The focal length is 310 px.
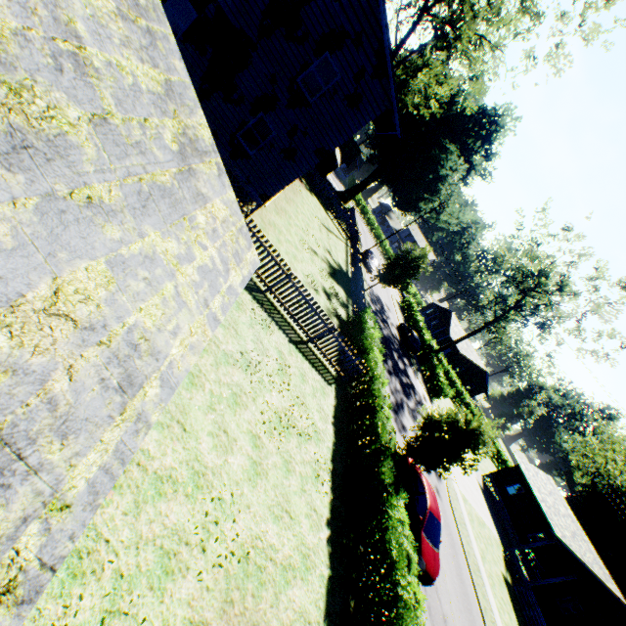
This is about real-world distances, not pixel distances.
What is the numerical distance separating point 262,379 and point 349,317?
1231 centimetres

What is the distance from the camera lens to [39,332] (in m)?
1.30

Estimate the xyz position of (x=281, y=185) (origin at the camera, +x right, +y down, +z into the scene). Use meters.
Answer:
(-1.55, -6.24, 15.30)

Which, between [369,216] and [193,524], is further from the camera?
[369,216]

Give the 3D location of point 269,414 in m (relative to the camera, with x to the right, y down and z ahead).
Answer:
(-1.38, 3.21, 9.94)

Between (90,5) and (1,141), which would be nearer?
(1,141)

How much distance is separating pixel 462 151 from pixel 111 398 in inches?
2368

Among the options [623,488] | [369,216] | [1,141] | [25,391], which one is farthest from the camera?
[369,216]

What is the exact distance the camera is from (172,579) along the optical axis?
18.0 ft

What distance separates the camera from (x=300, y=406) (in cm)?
1148

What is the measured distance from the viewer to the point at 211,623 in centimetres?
568

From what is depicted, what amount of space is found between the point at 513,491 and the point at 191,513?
46385 millimetres

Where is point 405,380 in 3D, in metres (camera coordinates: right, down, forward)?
(8.38, 6.16, 28.38)

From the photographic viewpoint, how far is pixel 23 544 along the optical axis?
111cm

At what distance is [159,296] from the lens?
2.05 meters

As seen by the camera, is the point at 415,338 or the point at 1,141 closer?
the point at 1,141

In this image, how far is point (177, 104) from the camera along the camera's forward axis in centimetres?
278

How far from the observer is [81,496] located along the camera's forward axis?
1326mm

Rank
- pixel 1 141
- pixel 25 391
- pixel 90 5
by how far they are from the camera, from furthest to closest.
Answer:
pixel 90 5, pixel 1 141, pixel 25 391

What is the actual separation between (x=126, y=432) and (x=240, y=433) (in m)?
7.46

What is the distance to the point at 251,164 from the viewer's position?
15.0 metres

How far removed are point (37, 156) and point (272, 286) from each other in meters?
12.1

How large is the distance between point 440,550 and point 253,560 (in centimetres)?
1388
